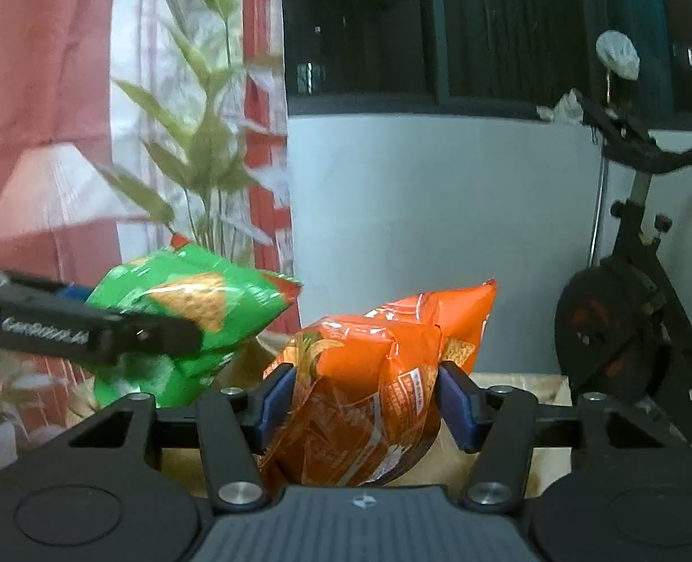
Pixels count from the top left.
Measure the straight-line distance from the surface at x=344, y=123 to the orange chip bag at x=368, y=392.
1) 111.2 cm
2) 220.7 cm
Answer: 1) 111.2 cm
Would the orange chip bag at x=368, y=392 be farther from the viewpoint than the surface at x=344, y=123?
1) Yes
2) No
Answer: 2) No
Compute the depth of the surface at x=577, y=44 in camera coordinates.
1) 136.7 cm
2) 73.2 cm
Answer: 1) 136.7 cm
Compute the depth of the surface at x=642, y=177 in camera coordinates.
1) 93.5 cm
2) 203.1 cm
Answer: 1) 93.5 cm
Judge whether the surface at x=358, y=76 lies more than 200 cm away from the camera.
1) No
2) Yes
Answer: 1) No
